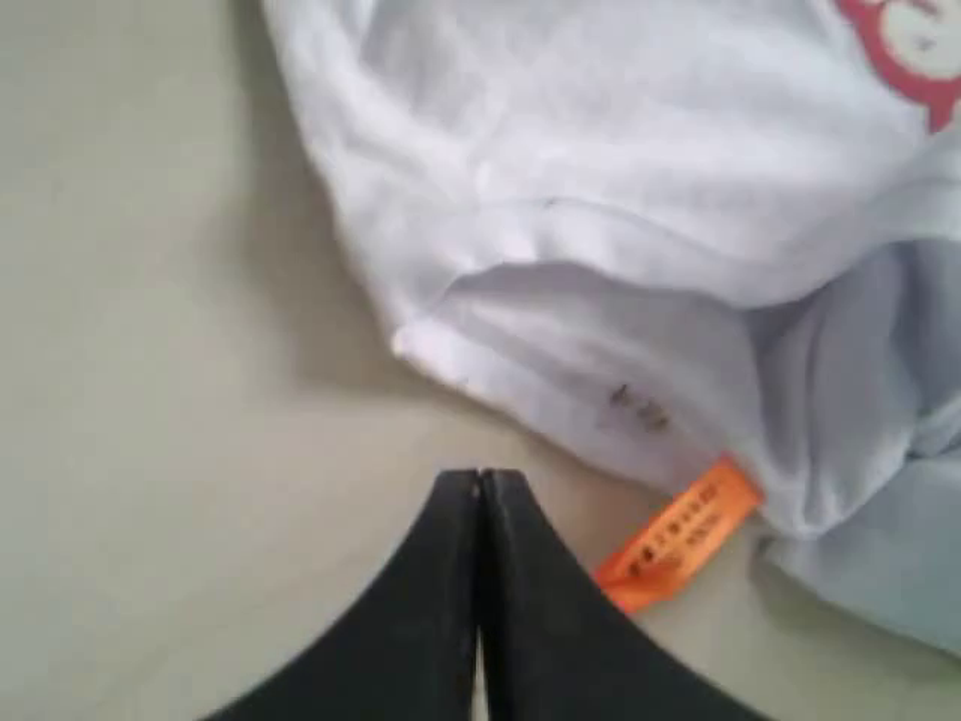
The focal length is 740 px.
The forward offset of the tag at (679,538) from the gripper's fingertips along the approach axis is 0.037 m.
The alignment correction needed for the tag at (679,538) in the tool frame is 0.043 m to the right and 0.030 m down.
